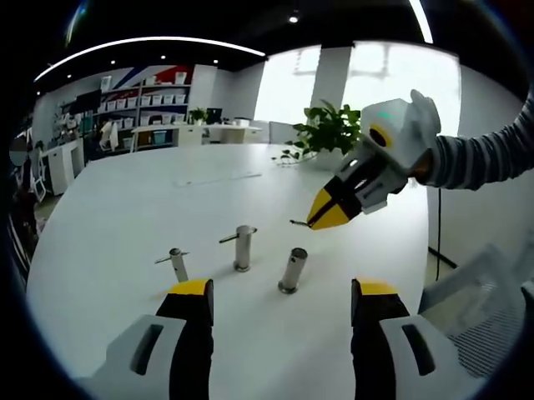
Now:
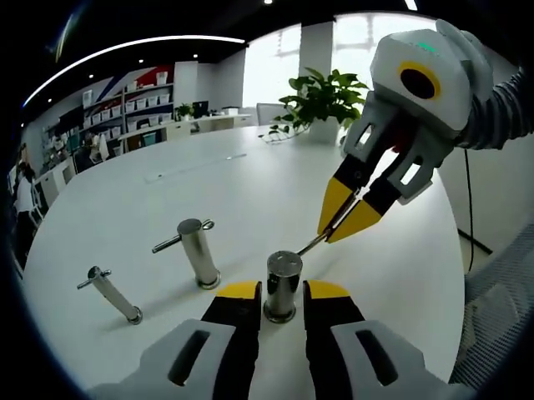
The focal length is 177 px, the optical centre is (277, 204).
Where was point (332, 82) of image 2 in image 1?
[342, 115]
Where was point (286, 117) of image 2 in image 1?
[297, 143]
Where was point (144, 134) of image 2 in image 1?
[156, 131]
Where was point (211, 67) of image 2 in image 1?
[229, 75]
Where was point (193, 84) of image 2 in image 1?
[209, 89]
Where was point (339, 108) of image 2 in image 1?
[344, 141]
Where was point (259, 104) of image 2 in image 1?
[272, 122]
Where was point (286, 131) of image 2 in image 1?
[296, 157]
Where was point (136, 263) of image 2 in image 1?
[183, 251]
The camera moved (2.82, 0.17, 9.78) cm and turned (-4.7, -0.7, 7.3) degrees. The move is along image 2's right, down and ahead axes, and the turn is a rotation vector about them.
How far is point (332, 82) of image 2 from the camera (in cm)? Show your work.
Match in image 1: (342, 115)
Lens distortion: too large to triangulate
Depth by eye ≈ 63.7 cm
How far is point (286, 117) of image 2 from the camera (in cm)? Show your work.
Match in image 1: (297, 143)
Lens distortion: too large to triangulate
Depth by eye ≈ 68.0 cm
